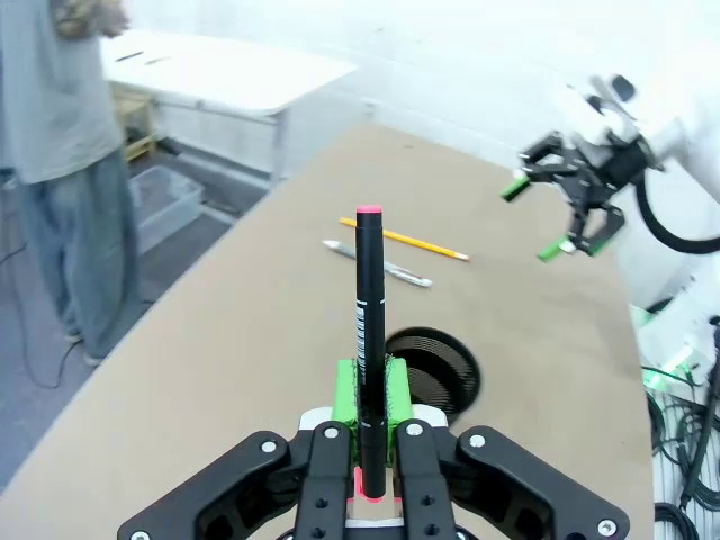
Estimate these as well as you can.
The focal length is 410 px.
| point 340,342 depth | 41.1 cm |
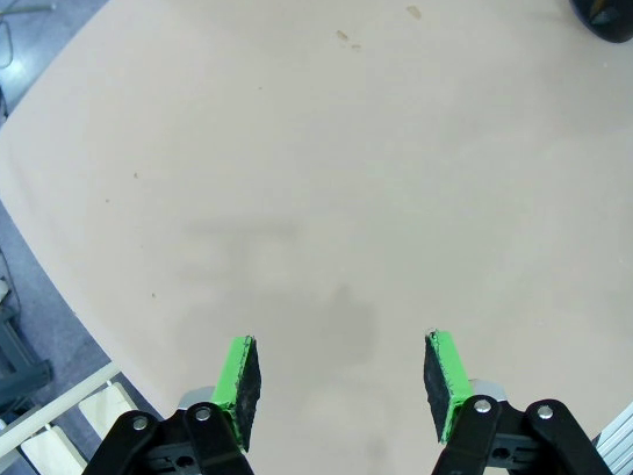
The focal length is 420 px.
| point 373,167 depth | 29.4 cm |
